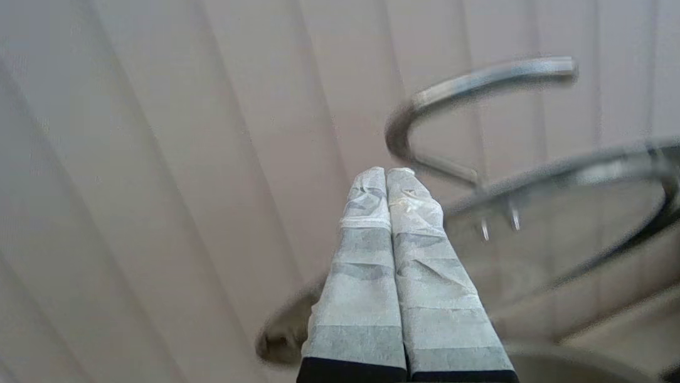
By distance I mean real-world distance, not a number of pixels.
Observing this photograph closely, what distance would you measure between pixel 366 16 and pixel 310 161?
0.419 ft

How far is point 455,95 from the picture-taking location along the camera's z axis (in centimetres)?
18.5

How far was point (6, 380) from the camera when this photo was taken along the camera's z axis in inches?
14.48

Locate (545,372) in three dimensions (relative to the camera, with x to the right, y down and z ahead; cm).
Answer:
(21.0, 18.4, 40.2)

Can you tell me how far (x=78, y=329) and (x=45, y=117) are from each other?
0.189 m

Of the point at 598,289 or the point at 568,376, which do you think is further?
the point at 598,289

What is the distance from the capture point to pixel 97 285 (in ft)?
1.171

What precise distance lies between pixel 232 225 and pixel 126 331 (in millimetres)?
143

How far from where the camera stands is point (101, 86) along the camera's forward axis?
1.012 ft

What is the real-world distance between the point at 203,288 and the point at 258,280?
0.050 meters

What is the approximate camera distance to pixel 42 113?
1.004 feet

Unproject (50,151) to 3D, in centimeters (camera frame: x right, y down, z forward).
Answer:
(-21.8, -3.0, 31.5)

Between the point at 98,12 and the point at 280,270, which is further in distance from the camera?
the point at 280,270

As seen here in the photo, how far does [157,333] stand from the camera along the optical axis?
38.8 cm

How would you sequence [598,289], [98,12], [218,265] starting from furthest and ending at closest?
[598,289], [218,265], [98,12]

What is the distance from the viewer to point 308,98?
345 millimetres

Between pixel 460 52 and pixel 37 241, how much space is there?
38.8cm

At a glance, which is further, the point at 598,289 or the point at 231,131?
the point at 598,289

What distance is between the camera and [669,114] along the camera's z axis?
0.442 metres

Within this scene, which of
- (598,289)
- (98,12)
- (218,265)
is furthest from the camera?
(598,289)

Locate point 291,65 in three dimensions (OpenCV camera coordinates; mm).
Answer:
(-39, -101, 333)

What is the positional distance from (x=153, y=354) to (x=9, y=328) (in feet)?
0.388

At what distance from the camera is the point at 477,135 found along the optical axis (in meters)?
0.396
